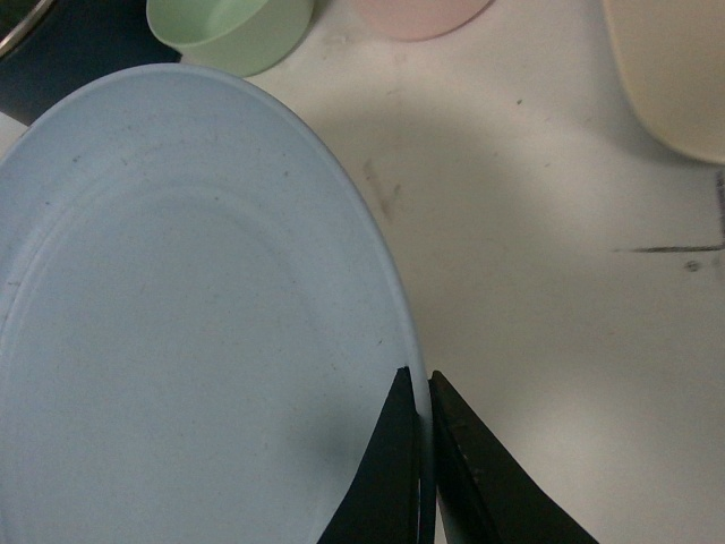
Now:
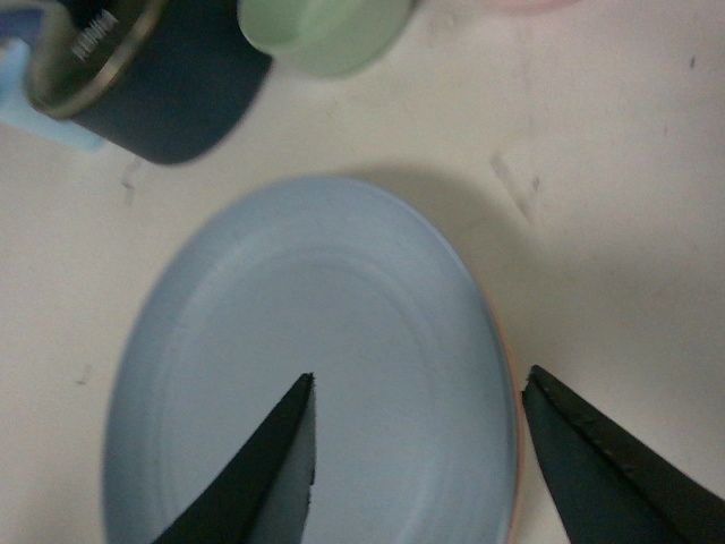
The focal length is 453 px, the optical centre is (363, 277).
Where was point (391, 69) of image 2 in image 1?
[288, 75]
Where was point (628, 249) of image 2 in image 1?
[459, 248]
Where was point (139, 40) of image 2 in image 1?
[34, 16]
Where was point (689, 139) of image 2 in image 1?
[510, 163]
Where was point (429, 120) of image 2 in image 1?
[317, 126]
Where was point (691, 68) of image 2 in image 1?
[517, 108]
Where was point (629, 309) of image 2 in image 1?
[455, 297]
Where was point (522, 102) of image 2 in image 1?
[393, 119]
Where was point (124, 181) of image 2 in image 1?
hidden
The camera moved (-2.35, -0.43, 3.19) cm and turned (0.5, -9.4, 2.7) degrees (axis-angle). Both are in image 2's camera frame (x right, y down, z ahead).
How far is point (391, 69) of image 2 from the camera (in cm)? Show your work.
Match in image 1: (288, 75)
Lens distortion: small
Corrected for the turn = (288, 75) rotated by (-0.5, 9.4, -2.7) degrees = (354, 85)
Parallax in x = 354 - 391 = -37 px
Pixels from centre = 354 - 363 = -9 px
Depth = (focal length * move right - pixels from centre * move ahead) / parallax = (453 * (-2.35) - (-9) * 3.19) / (-37) = (-1064.55 - (-28.71)) / (-37) = -1035.84 / (-37) = 28.0 cm
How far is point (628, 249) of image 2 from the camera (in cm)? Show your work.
Match in image 1: (459, 248)
Lens distortion: small
Corrected for the turn = (459, 248) rotated by (-0.5, 9.4, -2.7) degrees = (539, 244)
Parallax in x = 539 - 628 = -89 px
Pixels from centre = 539 - 363 = 176 px
Depth = (focal length * move right - pixels from centre * move ahead) / parallax = (453 * (-2.35) - 176 * 3.19) / (-89) = (-1064.55 - 561.44) / (-89) = -1625.99 / (-89) = 18.3 cm
